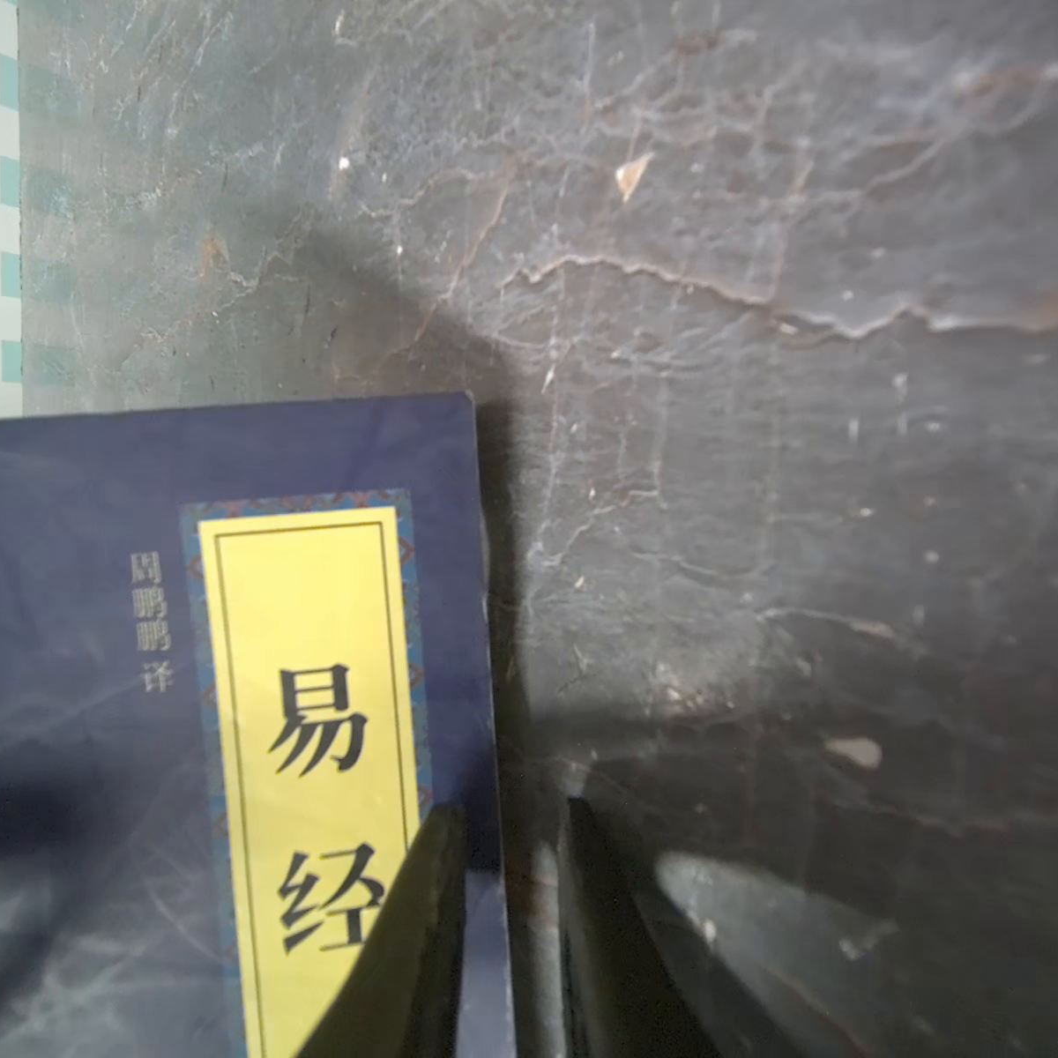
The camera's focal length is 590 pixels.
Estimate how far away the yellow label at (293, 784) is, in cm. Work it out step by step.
Physical size ≈ 3.1 cm
Edges: (227, 791), (414, 774)
Apparent size = √((414 − 227)² + (791 − 774)²) = 188 px
Distance = focal length × physical size ÷ apparent size = 590 × 3.1 ÷ 188 = 9.7 cm
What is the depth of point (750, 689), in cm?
7.6
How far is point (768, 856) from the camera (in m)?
0.076
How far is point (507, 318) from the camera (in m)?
0.101
